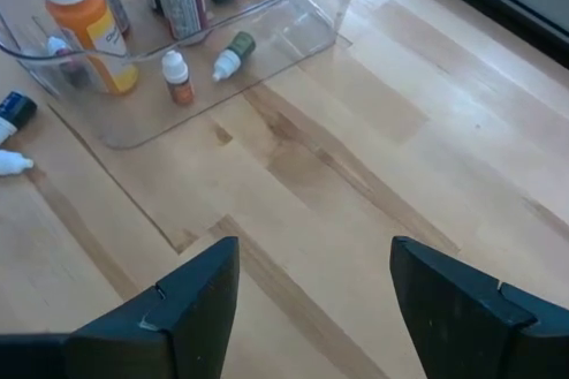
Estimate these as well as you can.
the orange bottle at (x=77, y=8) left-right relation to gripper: Left.
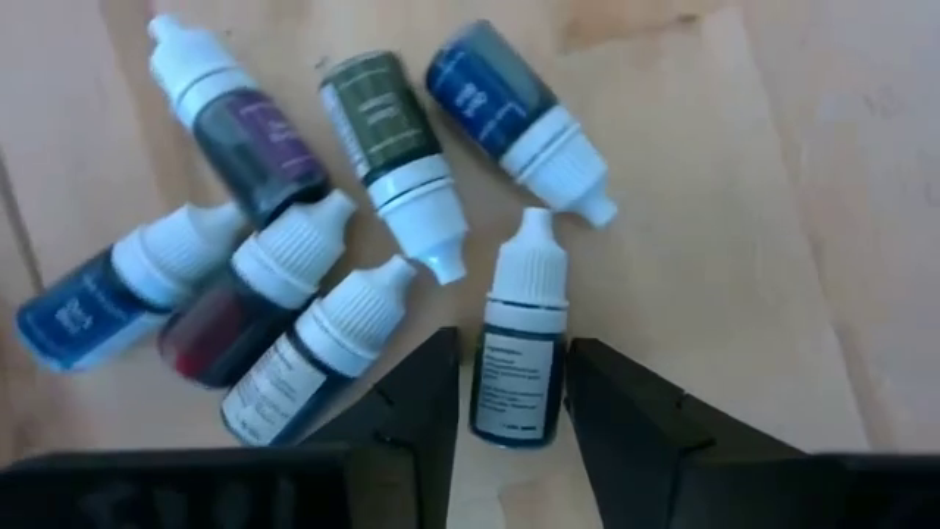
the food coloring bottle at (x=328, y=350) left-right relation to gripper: Left.
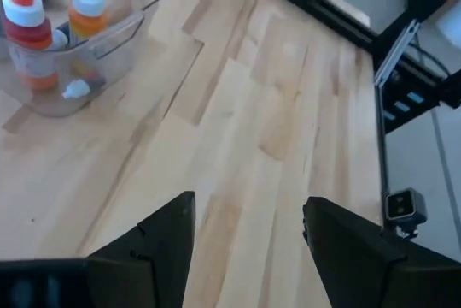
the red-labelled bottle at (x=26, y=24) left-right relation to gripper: Left.
